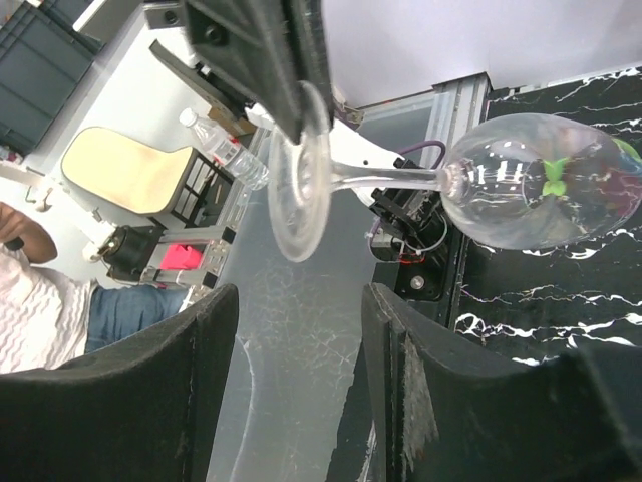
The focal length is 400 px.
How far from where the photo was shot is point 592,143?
0.17 m

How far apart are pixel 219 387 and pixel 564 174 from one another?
16.0cm

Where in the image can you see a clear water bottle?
[226, 151]

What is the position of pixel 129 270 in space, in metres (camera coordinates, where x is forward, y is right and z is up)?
(0.995, -0.486, -0.065)

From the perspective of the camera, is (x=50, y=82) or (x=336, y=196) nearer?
(x=336, y=196)

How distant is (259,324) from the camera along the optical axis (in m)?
0.71

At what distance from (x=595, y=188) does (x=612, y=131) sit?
0.44 metres

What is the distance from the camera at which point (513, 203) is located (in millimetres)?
168

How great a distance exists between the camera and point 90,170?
195.2cm

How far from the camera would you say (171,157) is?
2100mm

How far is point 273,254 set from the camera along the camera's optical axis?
0.77 m

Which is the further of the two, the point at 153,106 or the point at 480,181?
the point at 153,106

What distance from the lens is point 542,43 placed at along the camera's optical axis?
585mm

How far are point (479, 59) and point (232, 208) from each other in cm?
58.7

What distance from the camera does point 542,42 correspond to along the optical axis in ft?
1.92

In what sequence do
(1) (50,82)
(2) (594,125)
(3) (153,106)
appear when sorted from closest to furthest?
(2) (594,125) < (1) (50,82) < (3) (153,106)

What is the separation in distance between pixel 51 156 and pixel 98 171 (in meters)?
0.23

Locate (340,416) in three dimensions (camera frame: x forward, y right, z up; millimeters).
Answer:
(533, 26, -232)
